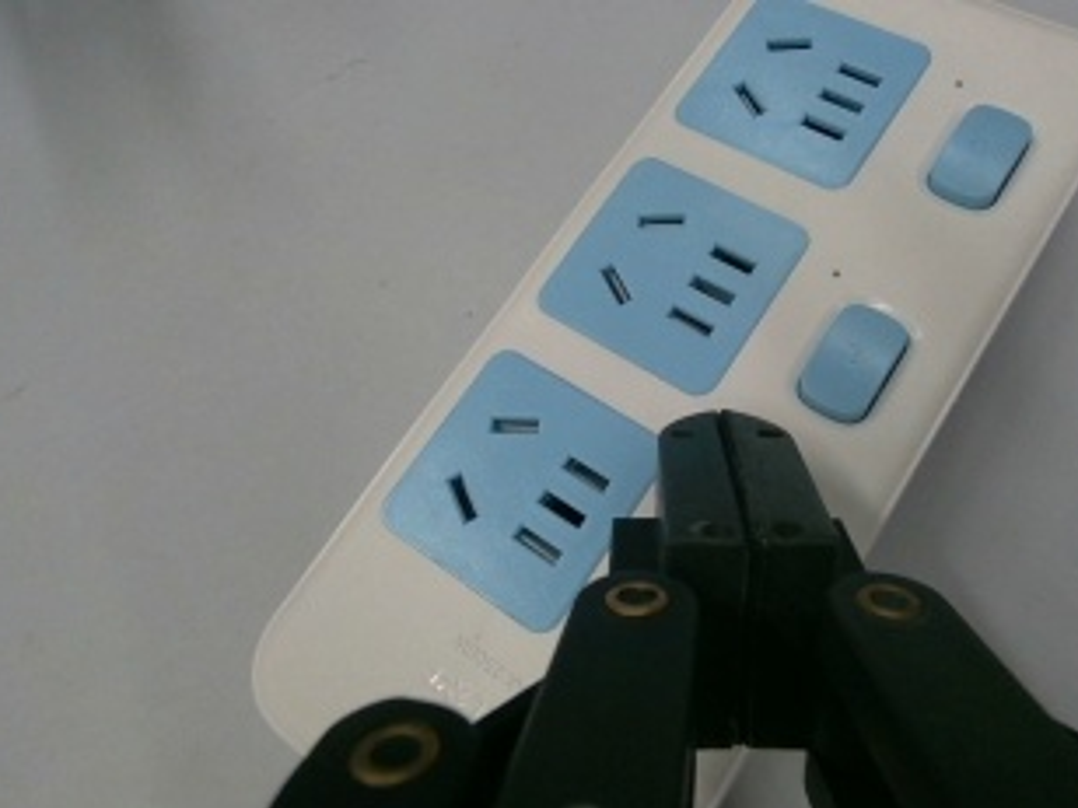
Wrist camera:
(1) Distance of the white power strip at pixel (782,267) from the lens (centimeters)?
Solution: Roughly 12.1 cm from the viewpoint.
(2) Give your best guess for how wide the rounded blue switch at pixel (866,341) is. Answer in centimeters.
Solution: I'd say 1.1 cm.
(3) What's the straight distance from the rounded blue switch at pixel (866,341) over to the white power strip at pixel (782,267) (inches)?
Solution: approx 0.7 in
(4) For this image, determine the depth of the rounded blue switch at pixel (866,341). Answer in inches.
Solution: Close to 4.5 in.
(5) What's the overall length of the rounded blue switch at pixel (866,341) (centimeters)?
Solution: About 1.8 cm, I think.
